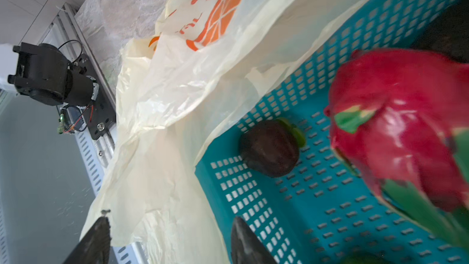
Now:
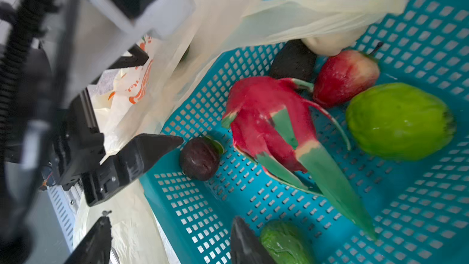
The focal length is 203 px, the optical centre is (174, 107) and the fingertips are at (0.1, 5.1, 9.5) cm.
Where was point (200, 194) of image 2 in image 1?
[258, 189]
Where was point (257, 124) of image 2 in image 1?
[409, 137]
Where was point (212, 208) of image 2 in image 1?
[272, 210]
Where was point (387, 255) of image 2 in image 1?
out of view
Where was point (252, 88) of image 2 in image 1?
[410, 71]
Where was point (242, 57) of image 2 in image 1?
[389, 12]
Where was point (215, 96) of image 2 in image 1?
[316, 68]
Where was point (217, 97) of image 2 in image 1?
[318, 70]
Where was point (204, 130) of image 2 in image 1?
[279, 109]
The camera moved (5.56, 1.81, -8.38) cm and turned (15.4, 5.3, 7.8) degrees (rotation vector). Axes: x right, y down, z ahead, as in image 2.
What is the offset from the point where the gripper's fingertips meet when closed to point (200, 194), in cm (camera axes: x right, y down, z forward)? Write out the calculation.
In image 1: (258, 189)
Lens distortion: small
With the camera's turn undone = (258, 189) rotated by (-15.4, -5.3, -7.8) degrees = (263, 244)
Disparity in x = 263 - 200 = 63 px
Pixels from centre = 263 - 174 = 89 px
Depth = (focal length * move right - pixels from centre * move ahead) / disparity = (203 * 5.56 - 89 * (-8.38)) / 63 = (1128.68 - (-745.82)) / 63 = 1874.5 / 63 = 29.8 cm
Right of the camera: about 3.8 cm
Down from the camera: about 11.8 cm
Offset = (right, down, depth) - fingertips = (3.8, 11.8, 29.8) - (0.1, 5.1, 9.5) = (3.7, 6.7, 20.3) cm
Between the fingers? no
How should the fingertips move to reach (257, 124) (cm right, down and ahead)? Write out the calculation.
In image 1: (409, 137)
Lens distortion: small
With the camera's turn undone = (409, 137) rotated by (-15.4, -5.3, -7.8) degrees = (385, 159)
Disparity in x = 385 - 257 = 128 px
Pixels from centre = 385 - 174 = 211 px
Depth = (focal length * move right - pixels from centre * move ahead) / disparity = (203 * 5.56 - 211 * (-8.38)) / 128 = (1128.68 - (-1768.18)) / 128 = 2896.86 / 128 = 22.6 cm
Right of the camera: about 9.3 cm
Down from the camera: about 1.7 cm
Offset = (right, down, depth) - fingertips = (9.3, 1.7, 22.6) - (0.1, 5.1, 9.5) = (9.2, -3.4, 13.1) cm
Between the fingers? no
